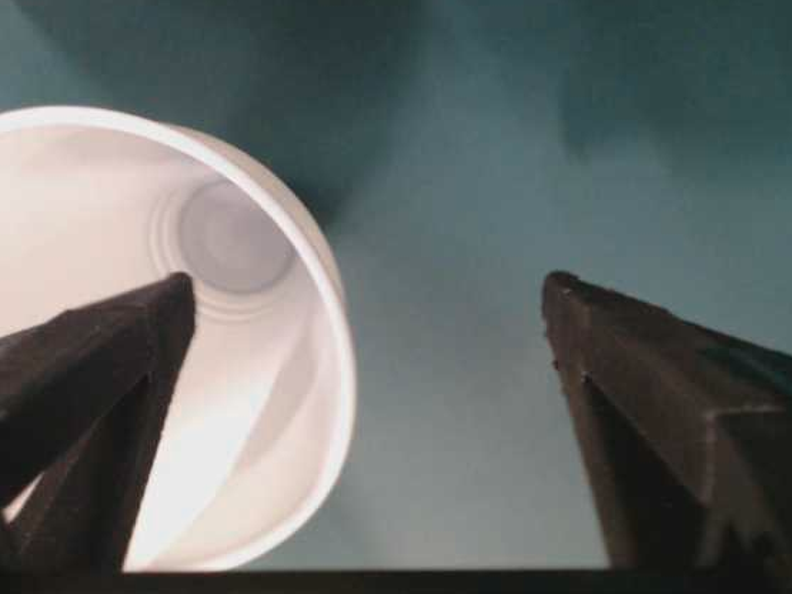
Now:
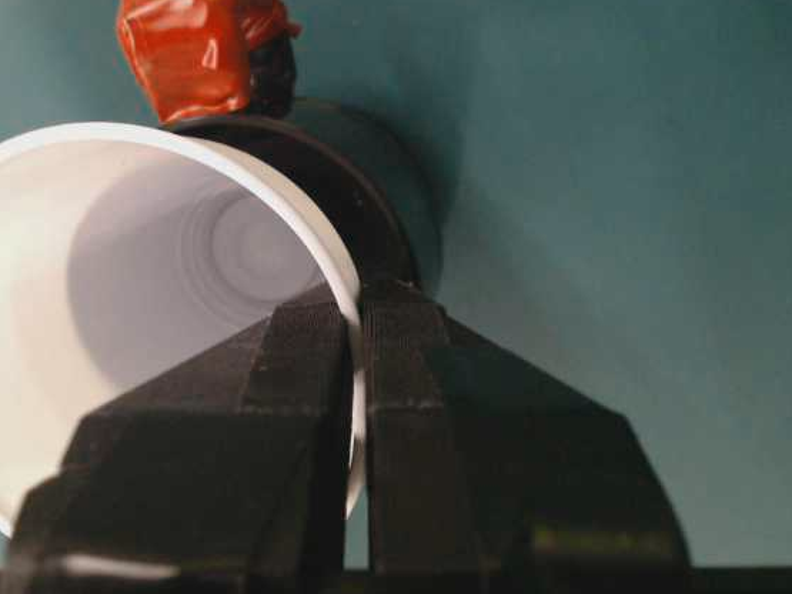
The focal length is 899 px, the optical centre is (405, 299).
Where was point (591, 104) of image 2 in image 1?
out of view
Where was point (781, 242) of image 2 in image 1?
out of view
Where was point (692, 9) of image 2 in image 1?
out of view
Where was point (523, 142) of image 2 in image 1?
out of view
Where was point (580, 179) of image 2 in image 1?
out of view
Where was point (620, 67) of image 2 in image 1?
out of view
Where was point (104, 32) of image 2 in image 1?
out of view
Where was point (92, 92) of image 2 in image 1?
out of view
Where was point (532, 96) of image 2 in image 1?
out of view
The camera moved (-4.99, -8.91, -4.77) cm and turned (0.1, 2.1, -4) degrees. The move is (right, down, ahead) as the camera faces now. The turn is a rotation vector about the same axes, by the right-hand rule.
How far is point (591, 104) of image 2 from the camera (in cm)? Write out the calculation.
In image 1: out of view, so can't triangulate
Depth by eye ~ 21.8 cm
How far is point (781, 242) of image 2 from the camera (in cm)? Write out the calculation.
In image 1: out of view, so can't triangulate
Depth by eye ~ 22.3 cm
